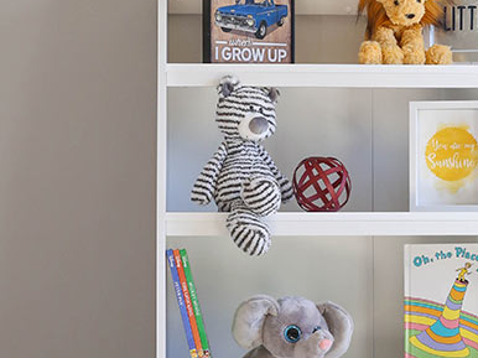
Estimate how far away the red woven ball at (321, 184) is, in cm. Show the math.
Edges: (292, 184), (351, 184)
Actual span ≈ 10.4 cm
Apparent span = 351 − 292 = 59 px
Focal length ≈ 1150 px
Depth = focal length × actual span / apparent span = 1150 × 10.4 / 59 = 202.7 cm
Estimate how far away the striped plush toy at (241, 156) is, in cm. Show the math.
Edges: (275, 88), (236, 246)
Actual span ≈ 27.9 cm
Apparent span = √((275 − 236)² + (246 − 88)²) = 163 px
Depth = focal length × actual span / apparent span = 1150 × 27.9 / 163 = 196.8 cm
